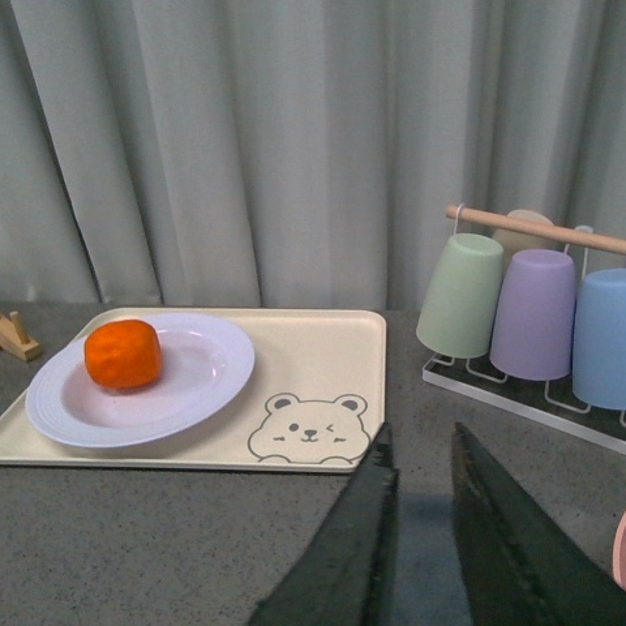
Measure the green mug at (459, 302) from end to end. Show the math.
Real size ≈ 12.2 cm
Edge pixels: (449, 356), (473, 234)
Size in the image = √((473 - 449)² + (356 - 234)²) = 124 px
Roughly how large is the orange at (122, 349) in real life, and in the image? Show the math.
Real size ≈ 7.0 cm
Edge pixels: (122, 320), (122, 387)
Size in the image = 387 - 320 = 67 px
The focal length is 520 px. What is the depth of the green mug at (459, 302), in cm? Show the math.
Depth = focal length × real size / size in the image = 520 × 12.2 / 124 = 51.2 cm
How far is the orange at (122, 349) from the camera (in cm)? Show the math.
Depth = focal length × real size / size in the image = 520 × 7.0 / 67 = 54.3 cm
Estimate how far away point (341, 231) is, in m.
0.655
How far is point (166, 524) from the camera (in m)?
0.413
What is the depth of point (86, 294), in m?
0.726
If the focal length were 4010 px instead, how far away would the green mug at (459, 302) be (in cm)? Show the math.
Depth = focal length × real size / size in the image = 4010 × 12.2 / 124 = 394.5 cm
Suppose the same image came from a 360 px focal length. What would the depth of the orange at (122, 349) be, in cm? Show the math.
Depth = focal length × real size / size in the image = 360 × 7.0 / 67 = 37.6 cm
